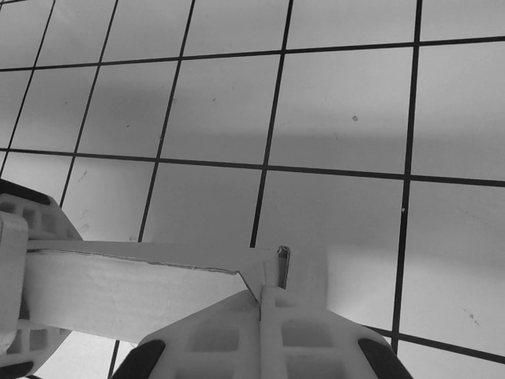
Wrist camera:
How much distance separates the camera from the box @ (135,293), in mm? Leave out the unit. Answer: 120
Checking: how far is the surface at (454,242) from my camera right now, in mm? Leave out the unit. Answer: 190
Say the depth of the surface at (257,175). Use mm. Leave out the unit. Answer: 241
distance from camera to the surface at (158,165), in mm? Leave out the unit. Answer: 273
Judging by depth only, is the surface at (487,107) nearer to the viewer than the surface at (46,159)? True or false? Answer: true
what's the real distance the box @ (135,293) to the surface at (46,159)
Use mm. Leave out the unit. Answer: 272
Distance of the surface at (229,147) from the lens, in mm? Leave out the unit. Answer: 254
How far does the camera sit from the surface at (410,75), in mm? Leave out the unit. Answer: 220
